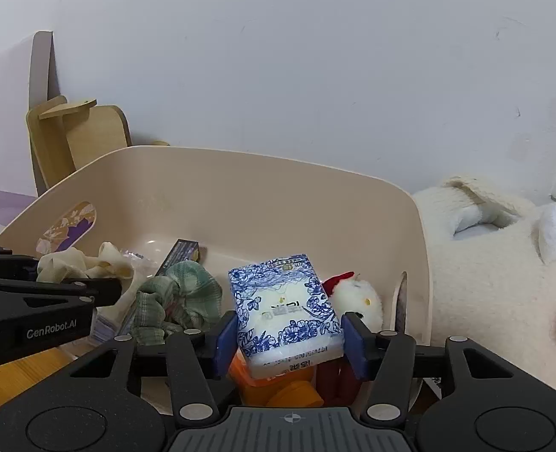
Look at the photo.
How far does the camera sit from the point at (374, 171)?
Around 0.381 meters.
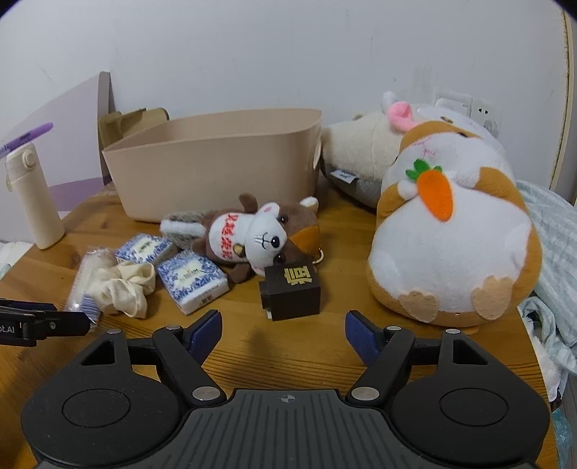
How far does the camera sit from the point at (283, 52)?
Around 0.438 meters.
